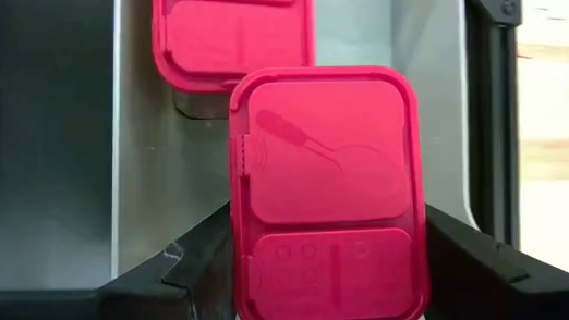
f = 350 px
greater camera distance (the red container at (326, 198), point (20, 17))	point (20, 17)
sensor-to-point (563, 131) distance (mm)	234
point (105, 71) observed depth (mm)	179
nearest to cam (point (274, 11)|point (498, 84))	point (274, 11)
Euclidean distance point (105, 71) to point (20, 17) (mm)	44
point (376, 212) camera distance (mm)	87
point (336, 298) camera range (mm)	86
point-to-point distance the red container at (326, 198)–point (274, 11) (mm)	63
